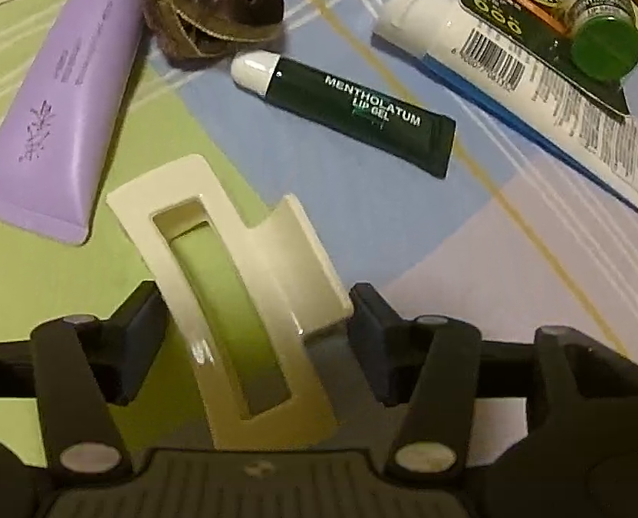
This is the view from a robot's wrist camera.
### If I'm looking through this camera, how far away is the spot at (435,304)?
18.7 cm

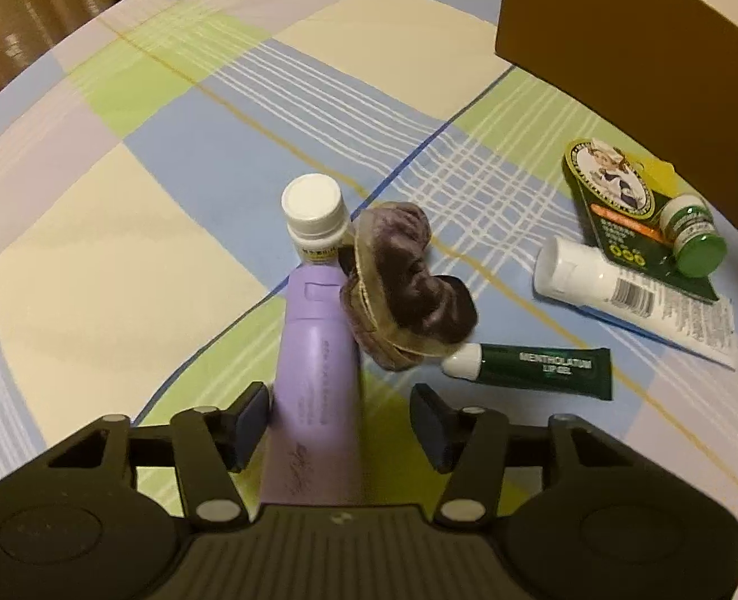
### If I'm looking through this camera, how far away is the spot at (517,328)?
18.4 cm

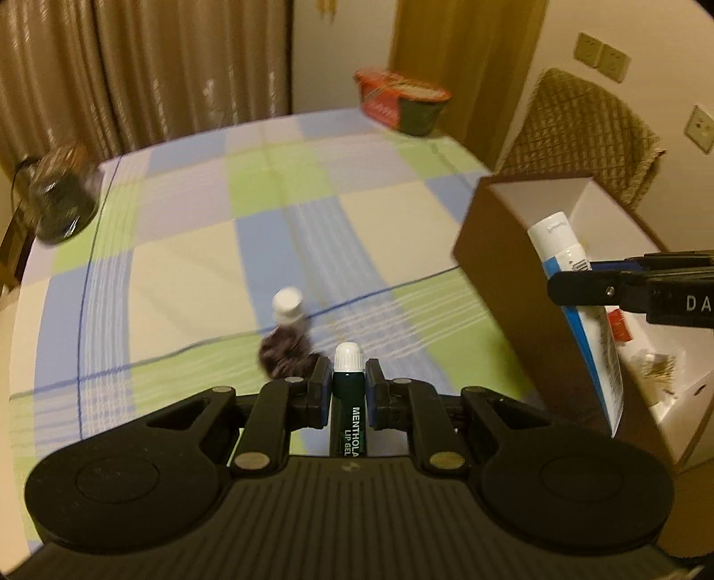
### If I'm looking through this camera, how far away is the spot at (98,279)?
33.7 cm

